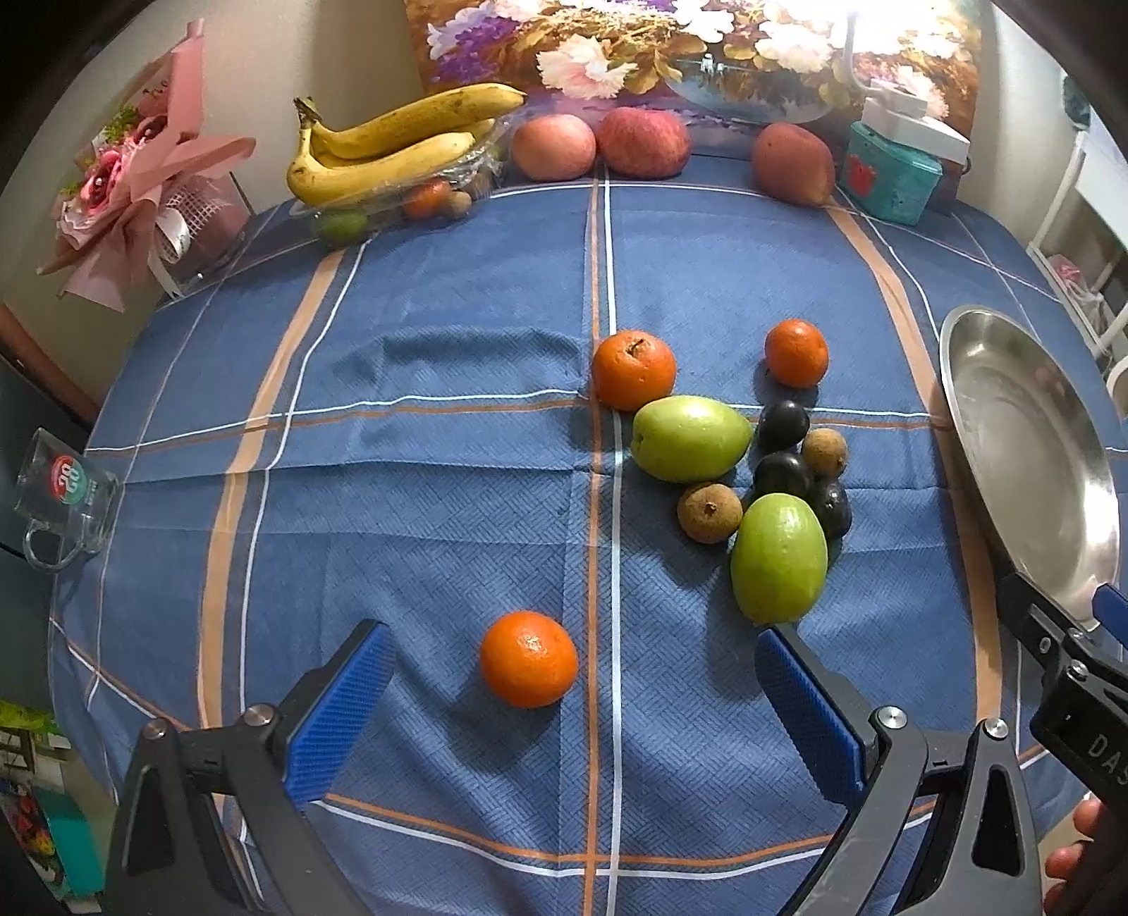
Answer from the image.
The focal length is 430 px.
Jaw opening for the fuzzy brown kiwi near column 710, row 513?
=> It measures about 0.027 metres.
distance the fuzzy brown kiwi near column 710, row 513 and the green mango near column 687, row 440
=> It comes to 0.030 metres.
